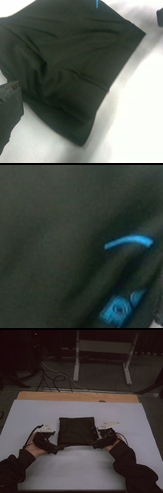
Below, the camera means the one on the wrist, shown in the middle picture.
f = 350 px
farther item, the spot at (94, 291) vs the spot at (42, 214) = the spot at (42, 214)
the spot at (133, 319) camera distance = 6 in
d(the spot at (73, 172), the spot at (94, 291)) = 3 in
more remote of the spot at (73, 172) and the spot at (81, 298) = the spot at (73, 172)
Euclidean the spot at (133, 319)–the spot at (81, 298) = 1 in
